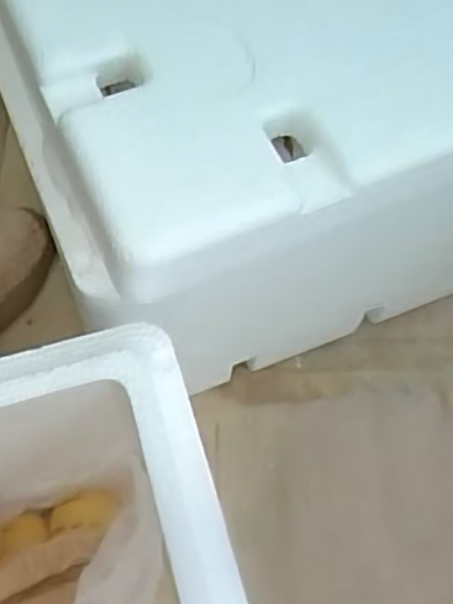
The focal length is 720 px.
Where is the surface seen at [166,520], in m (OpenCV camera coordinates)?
(-0.024, 0.081, 0.294)

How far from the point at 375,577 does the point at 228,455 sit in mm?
119

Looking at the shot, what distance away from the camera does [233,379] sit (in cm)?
56.0

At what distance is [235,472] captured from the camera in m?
0.537

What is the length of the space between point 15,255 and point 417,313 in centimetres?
32.2

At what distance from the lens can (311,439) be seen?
1.796 ft

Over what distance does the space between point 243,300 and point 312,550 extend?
223mm

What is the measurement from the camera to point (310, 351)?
578 millimetres

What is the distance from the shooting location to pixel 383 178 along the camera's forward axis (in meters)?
0.317

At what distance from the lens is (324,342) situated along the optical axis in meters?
0.568

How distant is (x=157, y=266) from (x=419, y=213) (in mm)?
160

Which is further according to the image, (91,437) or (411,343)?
(411,343)

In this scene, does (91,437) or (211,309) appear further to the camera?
(91,437)

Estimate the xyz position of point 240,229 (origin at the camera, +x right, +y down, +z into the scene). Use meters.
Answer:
(0.005, -0.031, 0.300)

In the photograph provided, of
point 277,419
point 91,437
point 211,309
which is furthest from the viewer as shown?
point 277,419

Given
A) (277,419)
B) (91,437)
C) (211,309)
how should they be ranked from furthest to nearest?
1. (277,419)
2. (91,437)
3. (211,309)

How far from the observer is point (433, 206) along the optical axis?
38.2cm

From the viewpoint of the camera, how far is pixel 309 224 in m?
0.321

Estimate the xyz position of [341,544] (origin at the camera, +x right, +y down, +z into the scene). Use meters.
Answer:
(0.074, 0.156, 0.524)

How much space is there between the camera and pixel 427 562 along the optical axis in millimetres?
520

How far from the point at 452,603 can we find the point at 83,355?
0.325 m

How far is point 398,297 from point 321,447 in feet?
0.395
